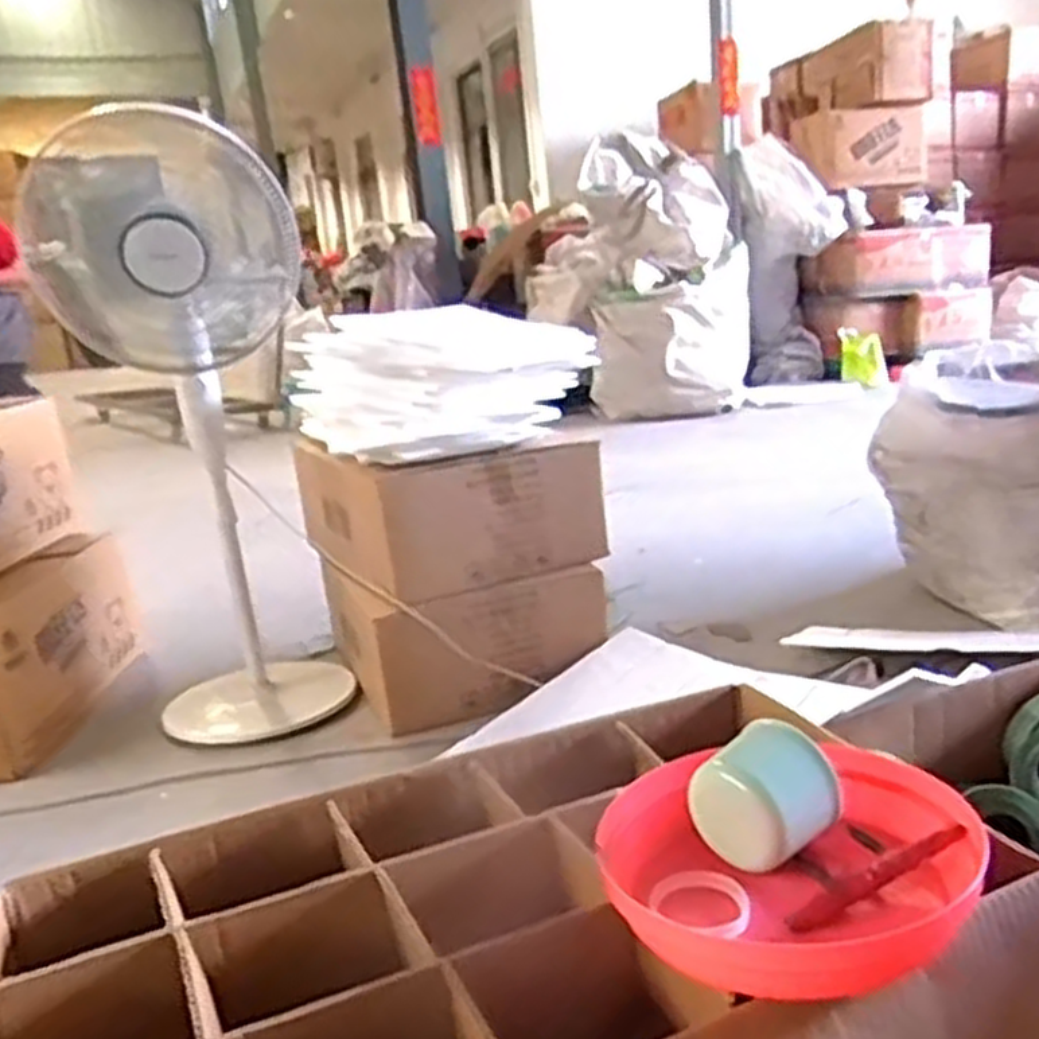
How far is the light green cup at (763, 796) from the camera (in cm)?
67.4
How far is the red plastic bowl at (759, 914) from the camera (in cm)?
66.9
